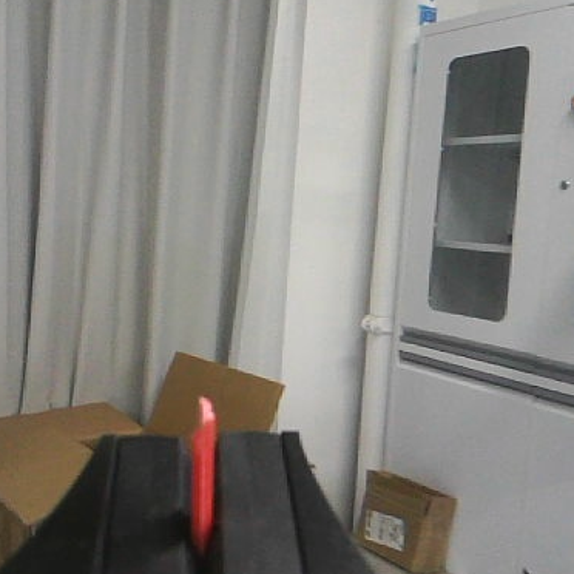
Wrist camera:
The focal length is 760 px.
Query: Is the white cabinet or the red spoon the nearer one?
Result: The red spoon
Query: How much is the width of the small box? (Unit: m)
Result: 0.22 m
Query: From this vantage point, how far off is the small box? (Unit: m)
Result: 1.88 m
